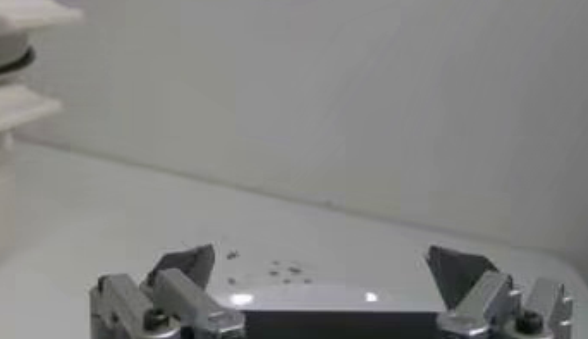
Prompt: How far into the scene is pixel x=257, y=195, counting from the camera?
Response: The distance between the lens and pixel x=257, y=195 is 62.9 cm.

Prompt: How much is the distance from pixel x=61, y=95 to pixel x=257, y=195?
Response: Measured point to point, pixel x=61, y=95 and pixel x=257, y=195 are 25.2 cm apart.

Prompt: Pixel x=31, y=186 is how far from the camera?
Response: Pixel x=31, y=186 is at a depth of 54.9 cm.

